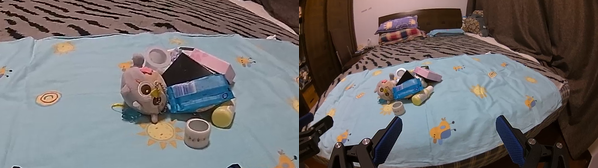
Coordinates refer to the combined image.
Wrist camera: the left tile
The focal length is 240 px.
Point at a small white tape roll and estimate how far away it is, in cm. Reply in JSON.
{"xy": [197, 133], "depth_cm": 28.5}
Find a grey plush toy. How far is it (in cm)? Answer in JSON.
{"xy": [144, 91], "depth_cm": 32.4}
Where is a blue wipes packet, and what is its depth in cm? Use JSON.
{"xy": [200, 92], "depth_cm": 33.0}
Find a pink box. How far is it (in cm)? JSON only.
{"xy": [212, 60], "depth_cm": 39.6}
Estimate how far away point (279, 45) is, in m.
0.698
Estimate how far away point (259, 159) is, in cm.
27.3
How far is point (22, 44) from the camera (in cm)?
56.2
